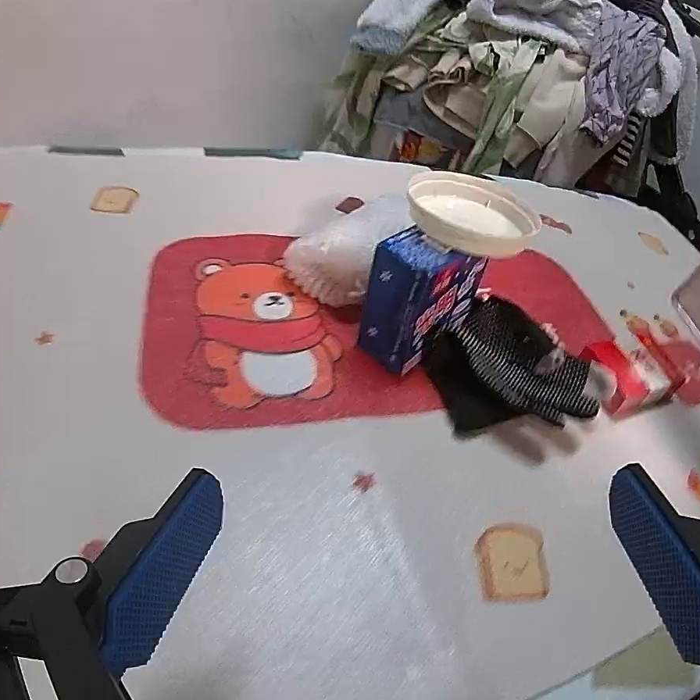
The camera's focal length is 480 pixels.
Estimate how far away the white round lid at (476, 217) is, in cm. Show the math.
True size ≈ 8.3 cm
Endpoints: (407, 197), (535, 235)
Apparent size = √((535 - 407)² + (235 - 197)²) = 134 px
Depth = focal length · true size / apparent size = 480 · 8.3 / 134 = 29.7 cm
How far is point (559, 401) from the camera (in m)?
0.293
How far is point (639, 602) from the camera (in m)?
0.229
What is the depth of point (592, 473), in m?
0.292
